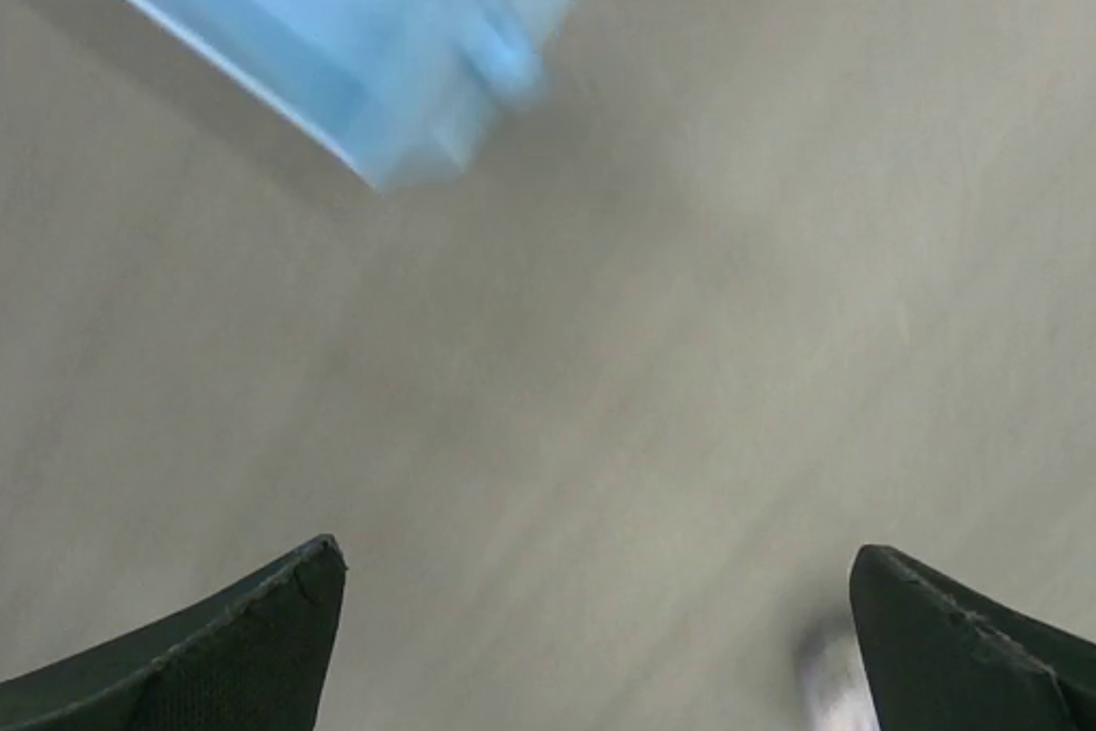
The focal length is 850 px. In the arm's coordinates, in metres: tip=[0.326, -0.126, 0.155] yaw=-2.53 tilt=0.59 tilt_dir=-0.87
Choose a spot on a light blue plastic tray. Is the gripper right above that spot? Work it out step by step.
Light blue plastic tray: pixel (389, 41)
Spot straight below the gripper: (636, 383)
Error right in the image ≈ -0.075 m
Error up in the image ≈ 0.107 m
Image right, in the arm's axes = (cos(yaw), sin(yaw)) = (cos(-2.53), sin(-2.53)) = (-0.819, -0.574)
Image up, in the arm's axes = (-sin(yaw), cos(yaw)) = (0.574, -0.819)
Move = error right · image right + error up · image up = -0.075 · (-0.819, -0.574) + 0.107 · (0.574, -0.819) = (0.123, -0.045) m
New position = tip + move = (0.326, -0.126) + (0.123, -0.045) = (0.449, -0.171) m
Length of the move = √(0.123² + (-0.045)²) = 0.131 m
Lined up (within 0.02 m)? 0.131 ≥ 0.02, so no
